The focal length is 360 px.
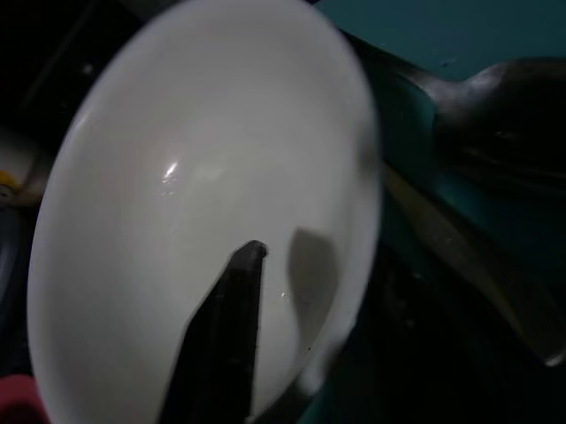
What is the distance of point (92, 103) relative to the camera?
150 millimetres

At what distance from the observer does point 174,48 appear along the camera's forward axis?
138mm

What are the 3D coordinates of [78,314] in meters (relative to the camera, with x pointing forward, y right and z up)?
(0.142, -0.083, -0.041)

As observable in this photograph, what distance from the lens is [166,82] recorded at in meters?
0.149

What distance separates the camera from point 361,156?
79mm

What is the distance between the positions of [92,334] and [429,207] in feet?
0.432

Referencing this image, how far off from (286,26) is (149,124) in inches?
3.27

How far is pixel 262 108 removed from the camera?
139mm

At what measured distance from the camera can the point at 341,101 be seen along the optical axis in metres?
0.092

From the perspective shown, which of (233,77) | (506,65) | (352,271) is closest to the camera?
(352,271)

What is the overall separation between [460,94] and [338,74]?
1.99 inches

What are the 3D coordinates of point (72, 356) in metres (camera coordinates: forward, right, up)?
(0.129, -0.077, -0.053)

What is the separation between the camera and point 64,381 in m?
0.120

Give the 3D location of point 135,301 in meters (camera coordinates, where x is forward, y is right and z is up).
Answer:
(0.153, -0.064, -0.039)

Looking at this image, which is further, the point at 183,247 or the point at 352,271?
the point at 183,247

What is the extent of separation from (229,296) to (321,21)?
0.229 ft

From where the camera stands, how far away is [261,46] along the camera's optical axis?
0.121 meters

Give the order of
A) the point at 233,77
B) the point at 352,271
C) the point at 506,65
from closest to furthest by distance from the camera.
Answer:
1. the point at 352,271
2. the point at 506,65
3. the point at 233,77

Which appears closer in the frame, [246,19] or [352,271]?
[352,271]

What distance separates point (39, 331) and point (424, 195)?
14.2cm

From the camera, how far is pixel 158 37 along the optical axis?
0.134m

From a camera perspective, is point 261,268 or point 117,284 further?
point 117,284

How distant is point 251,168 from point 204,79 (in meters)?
0.040
